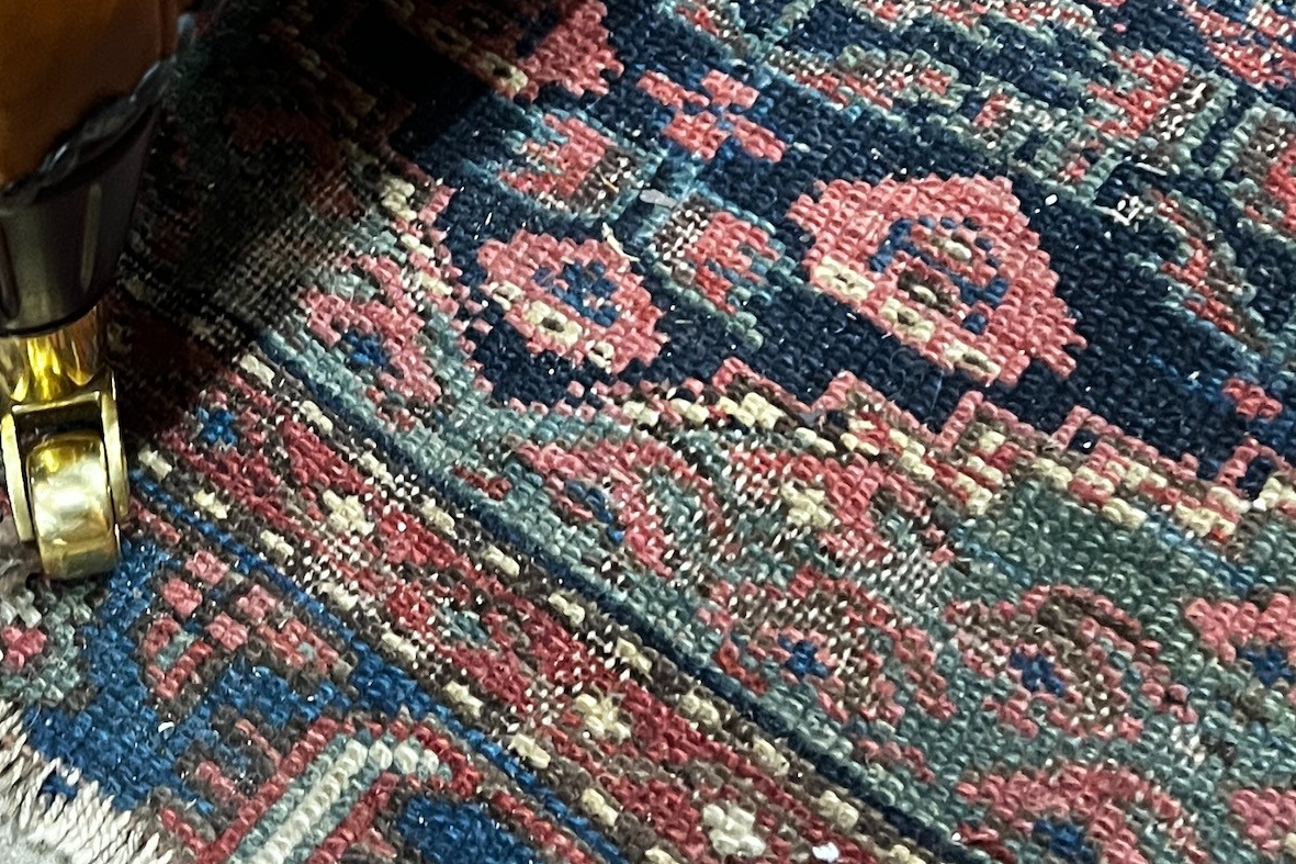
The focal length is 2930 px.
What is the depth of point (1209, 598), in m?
0.76
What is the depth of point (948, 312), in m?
0.81
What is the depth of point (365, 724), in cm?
73.7
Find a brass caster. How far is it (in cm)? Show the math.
Location: (63, 446)
Edge pixels: (47, 332), (83, 578)
Size in the image = √((83 - 47)² + (578 - 332)²) = 249 px
True size ≈ 6.3 cm
Distance from the camera = focal length · true size / size in the image = 2930 · 6.3 / 249 = 74.1 cm
